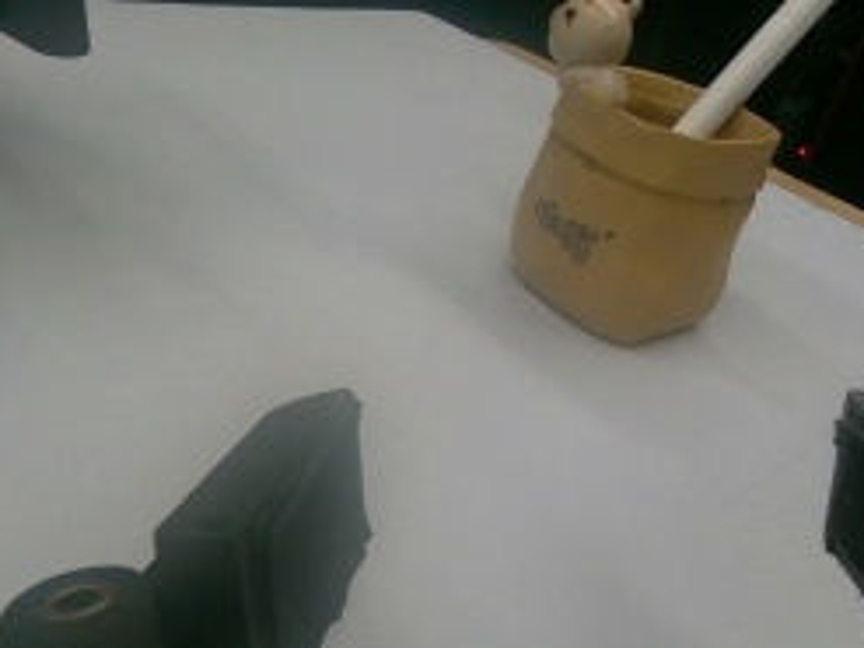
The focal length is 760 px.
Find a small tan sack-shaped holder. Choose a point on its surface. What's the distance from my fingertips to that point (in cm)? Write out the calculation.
Where the fingertips would meet: pixel (597, 478), depth ≈ 11.2 cm
Small tan sack-shaped holder: pixel (638, 194), depth ≈ 24.4 cm
Ahead = object depth - fingertip depth = 24.4 - 11.2 = 13.2 cm
Right of the fingertips ≈ 2.4 cm
Down from the fingertips ≈ -8.2 cm
Straight-line distance = √(ahead² + right² + down²) = √(13.2² + 2.4² + (-8.2)²) = 15.7 cm
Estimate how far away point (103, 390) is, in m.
0.201
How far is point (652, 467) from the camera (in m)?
0.225
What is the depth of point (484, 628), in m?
0.167
